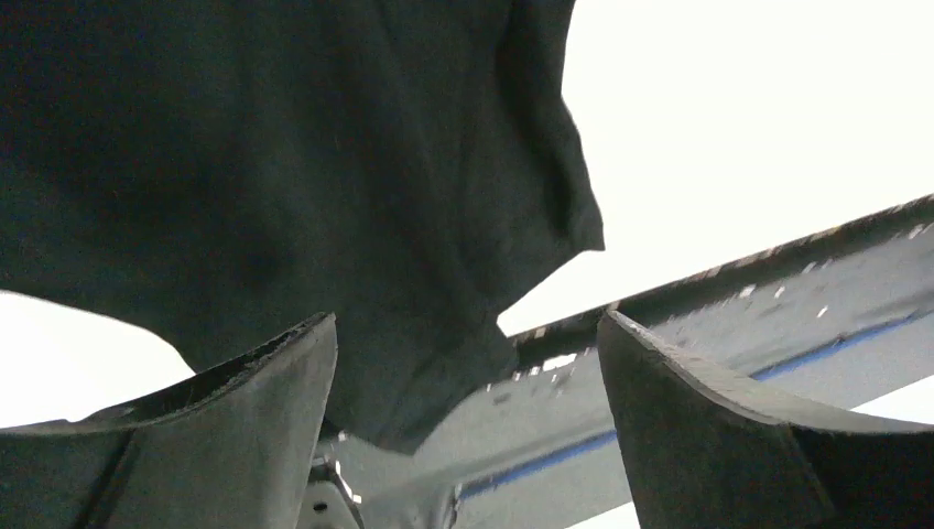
is the black cloth located at column 280, row 159 more right than the gripper fingers
Reply YES or NO. NO.
If we only count the gripper's forward direction, how far is the black cloth located at column 280, row 159 from the fingertips? Report lengths in cm. 4.0 cm.
